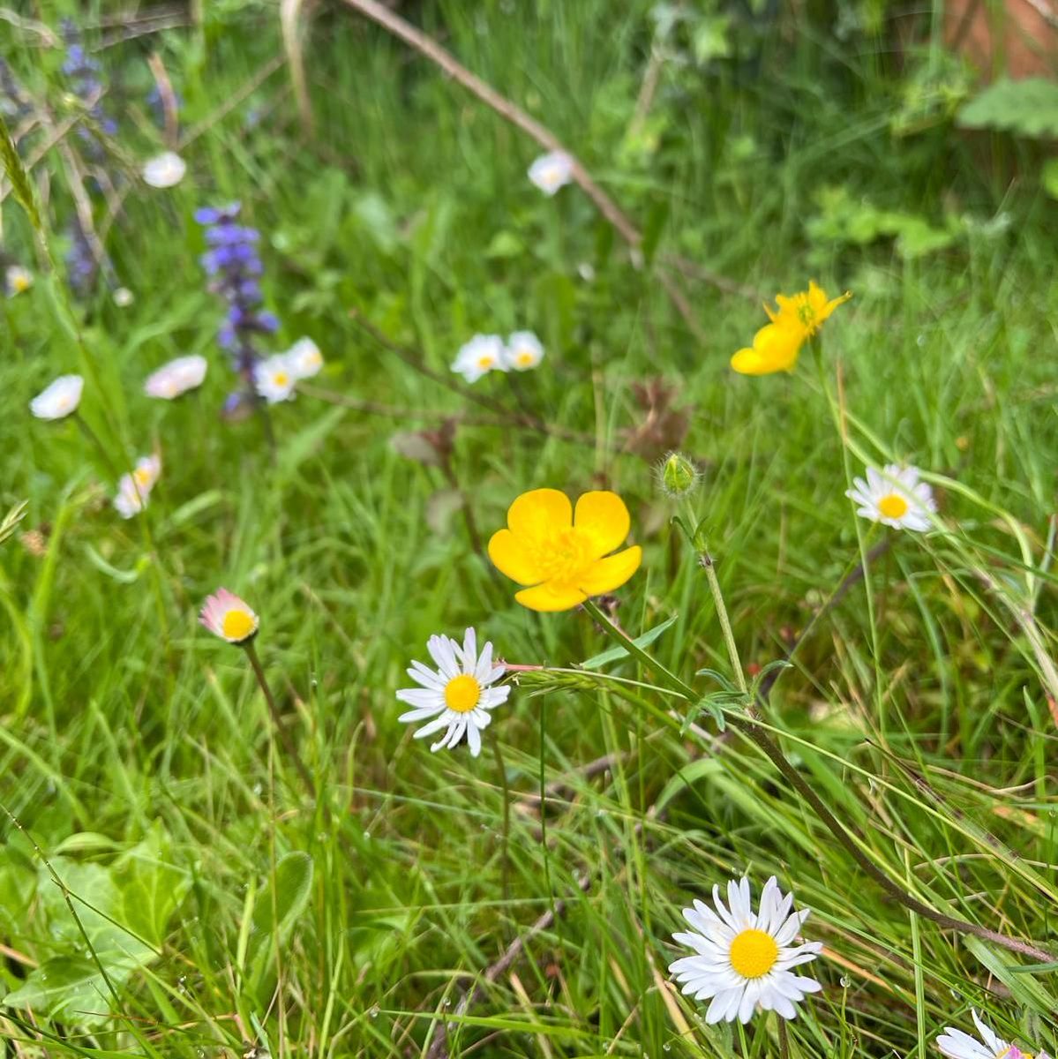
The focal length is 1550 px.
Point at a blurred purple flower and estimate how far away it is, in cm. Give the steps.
Position in the image: (236, 285)
Edge pixels: (221, 206), (254, 397)
Size in pixels = sqrt((254 - 221)**2 + (397 - 206)**2) = 194 px
True size ~ 6.1 cm
Distance from the camera = focal length * true size / size in pixels = 1550 * 6.1 / 194 = 48.7 cm
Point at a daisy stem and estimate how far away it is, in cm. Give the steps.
Position in the image: (506, 814)
Edge pixels: (498, 739), (508, 898)
Size in pixels = sqrt((508 - 498)**2 + (898 - 739)**2) = 159 px
True size ~ 3.1 cm
Distance from the camera = focal length * true size / size in pixels = 1550 * 3.1 / 159 = 30.2 cm
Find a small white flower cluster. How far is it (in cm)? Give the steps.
Position in the image: (498, 355)
Edge pixels: (453, 364), (543, 346)
Size in pixels = sqrt((543 - 453)**2 + (364 - 346)**2) = 92 px
True size ~ 2.8 cm
Distance from the camera = focal length * true size / size in pixels = 1550 * 2.8 / 92 = 47.2 cm
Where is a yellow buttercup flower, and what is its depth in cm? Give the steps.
Position in the image: (565, 547)
Edge pixels: (488, 556), (636, 544)
Size in pixels = sqrt((636 - 488)**2 + (556 - 544)**2) = 148 px
True size ~ 2.6 cm
Distance from the camera = focal length * true size / size in pixels = 1550 * 2.6 / 148 = 27.2 cm
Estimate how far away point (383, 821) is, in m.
0.348
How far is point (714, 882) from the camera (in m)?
0.307
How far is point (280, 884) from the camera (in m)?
0.309
